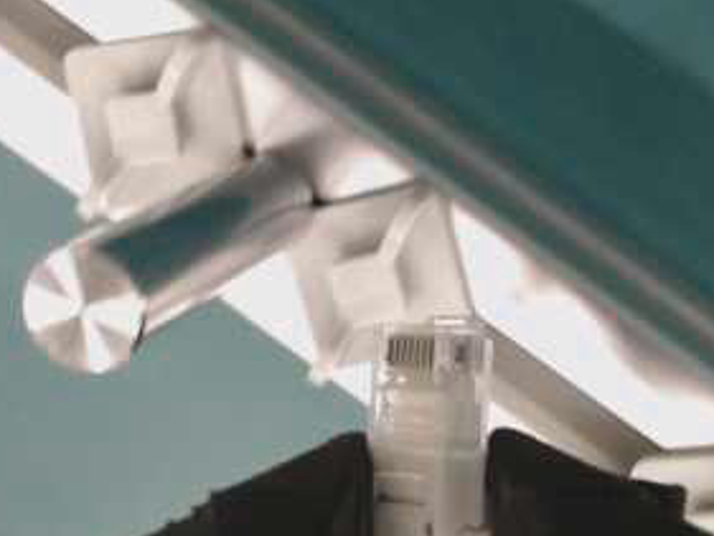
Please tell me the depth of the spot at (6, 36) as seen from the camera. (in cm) Relative to the camera, the spot at (6, 36) sits at a depth of 20.6 cm.
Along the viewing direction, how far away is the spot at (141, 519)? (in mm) In camera coordinates, the spot at (141, 519) has a depth of 251 mm.
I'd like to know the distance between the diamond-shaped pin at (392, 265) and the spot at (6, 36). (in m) The real-world distance between the diamond-shaped pin at (392, 265) and the spot at (6, 36) is approximately 0.056 m.
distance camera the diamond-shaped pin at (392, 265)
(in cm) From where the picture was taken, the diamond-shaped pin at (392, 265) is about 19.0 cm away.
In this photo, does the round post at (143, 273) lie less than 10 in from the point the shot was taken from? yes
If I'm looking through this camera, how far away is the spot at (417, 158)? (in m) Relative to the camera, the spot at (417, 158) sits at a depth of 0.198 m.
